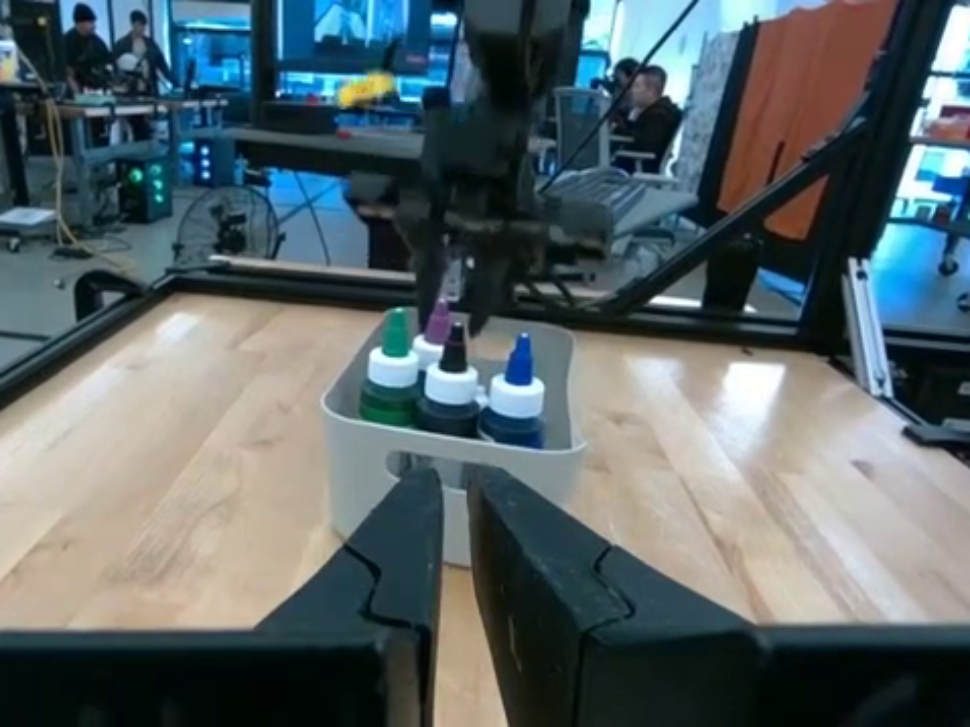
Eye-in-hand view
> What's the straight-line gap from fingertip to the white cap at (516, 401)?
9.2 inches
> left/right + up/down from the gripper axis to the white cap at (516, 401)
right 2.1 inches and down 3.0 inches
